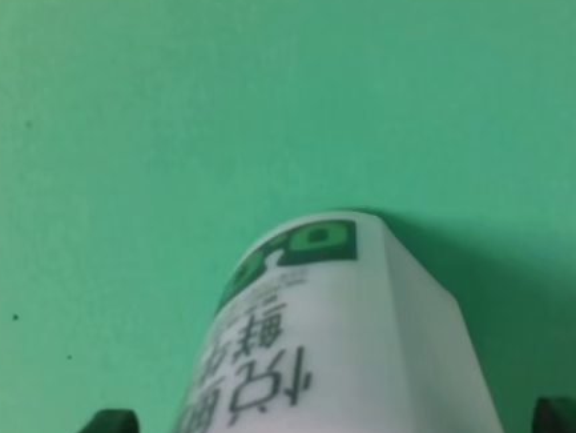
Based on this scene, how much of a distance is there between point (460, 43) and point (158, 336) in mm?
105

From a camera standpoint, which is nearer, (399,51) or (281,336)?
(281,336)

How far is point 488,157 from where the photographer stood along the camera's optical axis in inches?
7.64

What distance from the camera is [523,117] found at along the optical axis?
19.1 centimetres

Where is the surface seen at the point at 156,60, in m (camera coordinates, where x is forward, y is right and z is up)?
(0.195, -0.031, 0.037)

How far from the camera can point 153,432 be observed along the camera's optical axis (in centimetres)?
21.8

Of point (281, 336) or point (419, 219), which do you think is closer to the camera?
point (281, 336)

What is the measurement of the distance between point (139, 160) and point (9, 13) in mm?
44

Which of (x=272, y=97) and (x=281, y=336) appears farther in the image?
(x=272, y=97)

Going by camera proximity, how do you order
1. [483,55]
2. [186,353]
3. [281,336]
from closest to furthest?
[281,336]
[483,55]
[186,353]

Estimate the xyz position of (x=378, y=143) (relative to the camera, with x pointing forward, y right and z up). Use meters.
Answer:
(0.196, 0.022, 0.018)

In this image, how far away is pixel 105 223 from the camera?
20.5 cm

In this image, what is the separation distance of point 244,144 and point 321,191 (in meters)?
0.022

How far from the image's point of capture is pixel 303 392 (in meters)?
0.105

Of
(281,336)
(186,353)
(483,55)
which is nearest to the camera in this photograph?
(281,336)

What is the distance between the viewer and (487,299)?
0.666ft

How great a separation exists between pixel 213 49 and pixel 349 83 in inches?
1.30

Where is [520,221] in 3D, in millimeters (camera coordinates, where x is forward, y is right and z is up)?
(197, 57, -1)

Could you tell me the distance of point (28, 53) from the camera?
19.6cm

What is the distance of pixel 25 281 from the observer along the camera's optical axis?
210 millimetres

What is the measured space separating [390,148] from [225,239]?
4.7cm

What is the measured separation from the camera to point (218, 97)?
0.643 feet

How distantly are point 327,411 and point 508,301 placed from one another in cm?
11.4
